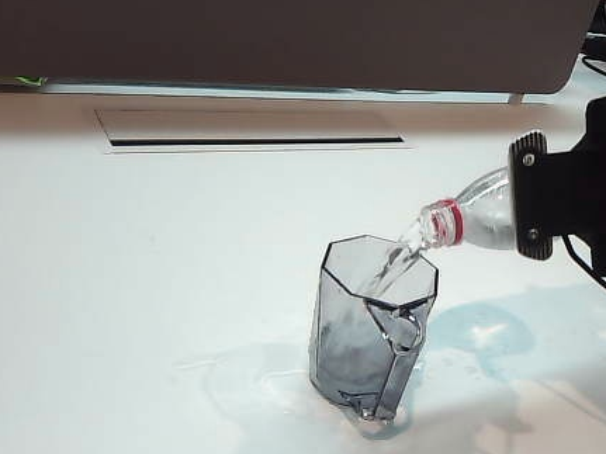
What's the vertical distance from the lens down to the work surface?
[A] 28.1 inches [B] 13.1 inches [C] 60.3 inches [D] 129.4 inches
B
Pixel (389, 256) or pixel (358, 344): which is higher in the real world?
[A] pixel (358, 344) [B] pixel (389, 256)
B
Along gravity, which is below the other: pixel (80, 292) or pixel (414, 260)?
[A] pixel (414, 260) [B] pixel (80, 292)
B
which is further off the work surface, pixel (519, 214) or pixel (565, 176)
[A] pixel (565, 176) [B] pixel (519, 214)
A
